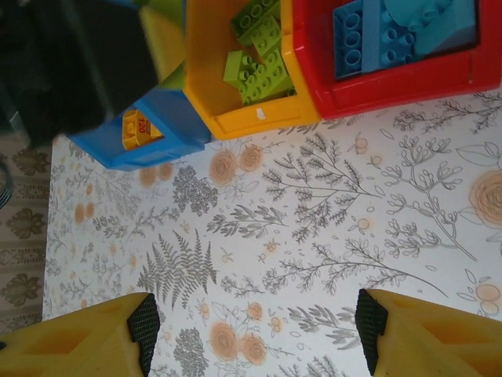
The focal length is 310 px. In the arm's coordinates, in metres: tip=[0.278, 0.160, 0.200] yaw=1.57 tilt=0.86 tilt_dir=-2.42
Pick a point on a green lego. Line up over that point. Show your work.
Green lego: pixel (245, 23)
Going straight down, the gripper lands at: (399, 262)
Offset right in the picture ≈ -0.127 m
Offset up in the picture ≈ 0.251 m
Picture right, in the arm's axes = (cos(yaw), sin(yaw)) = (cos(1.57), sin(1.57)) = (0.001, 1.000)
Picture up, in the arm's axes = (-sin(yaw), cos(yaw)) = (-1.000, 0.001)
Move = offset right * picture right + offset up * picture up = -0.127 * (0.001, 1.000) + 0.251 * (-1.000, 0.001) = (-0.251, -0.127) m
New position = tip + move = (0.278, 0.160) + (-0.251, -0.127) = (0.027, 0.033) m
Length of the move = sqrt((-0.251)^2 + (-0.127)^2) = 0.281 m
Lined up before moving (within 0.02 m)? 0.281 >= 0.02, so no
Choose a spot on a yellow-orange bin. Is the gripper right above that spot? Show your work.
Yellow-orange bin: pixel (216, 101)
Going straight down, the gripper lands at: (399, 262)
Offset right in the picture ≈ -0.151 m
Offset up in the picture ≈ 0.160 m
Picture right, in the arm's axes = (cos(yaw), sin(yaw)) = (cos(1.57), sin(1.57)) = (0.001, 1.000)
Picture up, in the arm's axes = (-sin(yaw), cos(yaw)) = (-1.000, 0.001)
Move = offset right * picture right + offset up * picture up = -0.151 * (0.001, 1.000) + 0.160 * (-1.000, 0.001) = (-0.160, -0.151) m
New position = tip + move = (0.278, 0.160) + (-0.160, -0.151) = (0.118, 0.009) m
Length of the move = sqrt((-0.160)^2 + (-0.151)^2) = 0.220 m
Lined up (within 0.02 m)? 0.220 >= 0.02, so no
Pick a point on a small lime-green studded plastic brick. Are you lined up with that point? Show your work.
Small lime-green studded plastic brick: pixel (239, 66)
Going straight down, the gripper lands at: (399, 262)
Offset right in the picture ≈ -0.126 m
Offset up in the picture ≈ 0.194 m
Picture right, in the arm's axes = (cos(yaw), sin(yaw)) = (cos(1.57), sin(1.57)) = (0.001, 1.000)
Picture up, in the arm's axes = (-sin(yaw), cos(yaw)) = (-1.000, 0.001)
Move = offset right * picture right + offset up * picture up = -0.126 * (0.001, 1.000) + 0.194 * (-1.000, 0.001) = (-0.194, -0.126) m
New position = tip + move = (0.278, 0.160) + (-0.194, -0.126) = (0.084, 0.034) m
Length of the move = sqrt((-0.194)^2 + (-0.126)^2) = 0.231 m
Lined up (within 0.02 m)? 0.231 >= 0.02, so no
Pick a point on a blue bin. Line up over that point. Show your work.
Blue bin: pixel (166, 107)
Going straight down, the gripper lands at: (399, 262)
Offset right in the picture ≈ -0.188 m
Offset up in the picture ≈ 0.152 m
Picture right, in the arm's axes = (cos(yaw), sin(yaw)) = (cos(1.57), sin(1.57)) = (0.001, 1.000)
Picture up, in the arm's axes = (-sin(yaw), cos(yaw)) = (-1.000, 0.001)
Move = offset right * picture right + offset up * picture up = -0.188 * (0.001, 1.000) + 0.152 * (-1.000, 0.001) = (-0.152, -0.188) m
New position = tip + move = (0.278, 0.160) + (-0.152, -0.188) = (0.126, -0.028) m
Length of the move = sqrt((-0.152)^2 + (-0.188)^2) = 0.242 m
Lined up before moving (within 0.02 m)? 0.242 >= 0.02, so no
